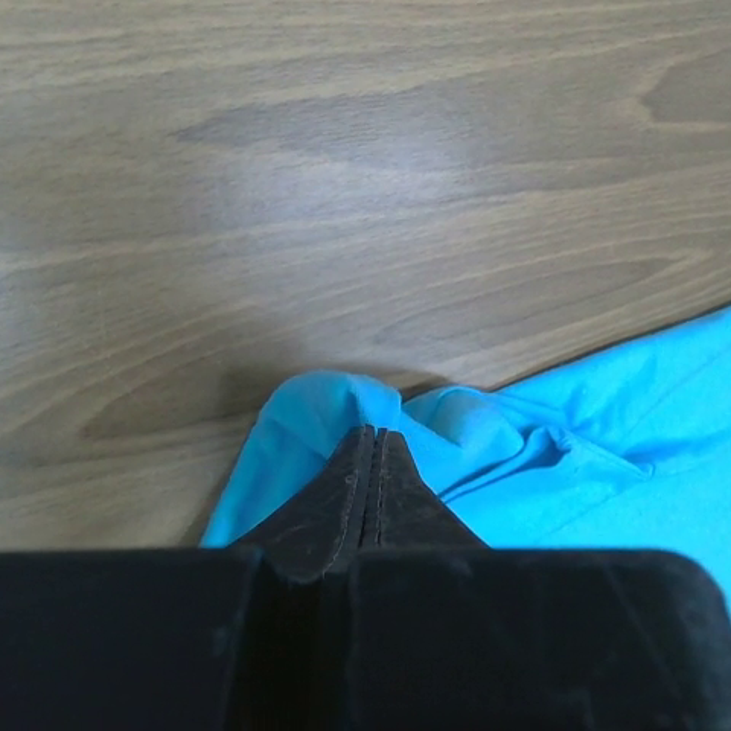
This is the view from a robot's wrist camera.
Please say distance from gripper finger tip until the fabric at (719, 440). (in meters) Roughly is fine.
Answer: 0.24 metres.
